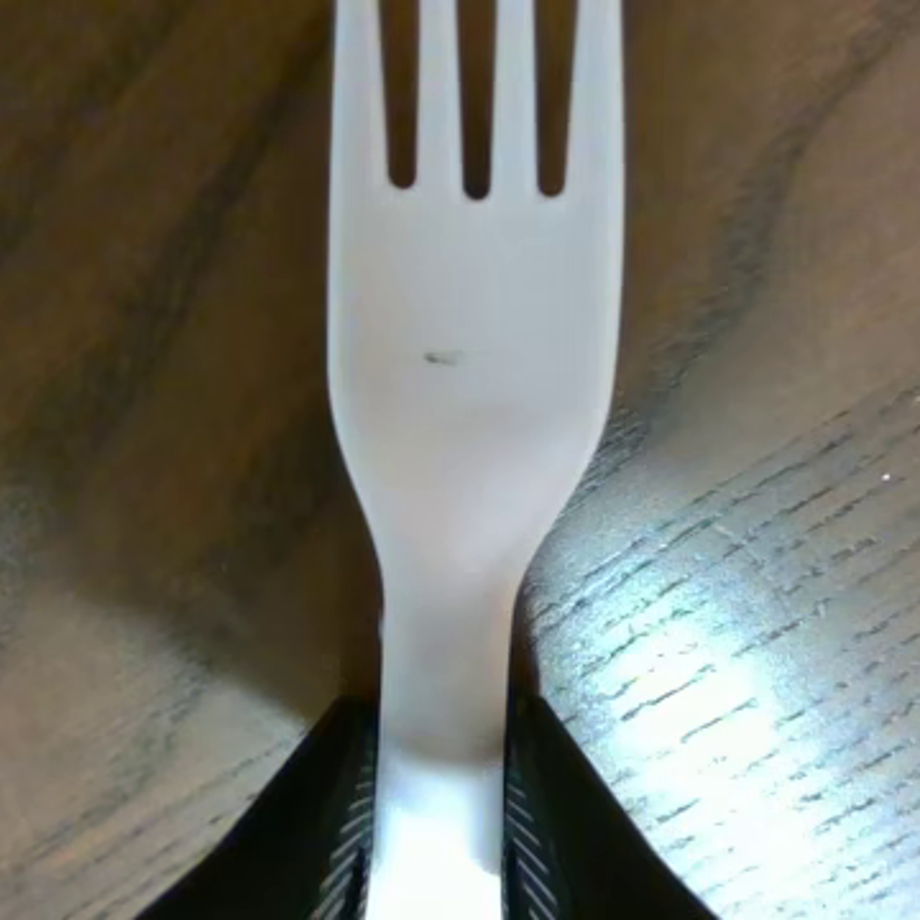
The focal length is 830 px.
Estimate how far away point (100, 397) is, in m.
0.080
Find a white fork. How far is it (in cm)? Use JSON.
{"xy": [474, 282], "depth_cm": 7.3}
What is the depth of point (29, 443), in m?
0.082
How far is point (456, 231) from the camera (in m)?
0.072
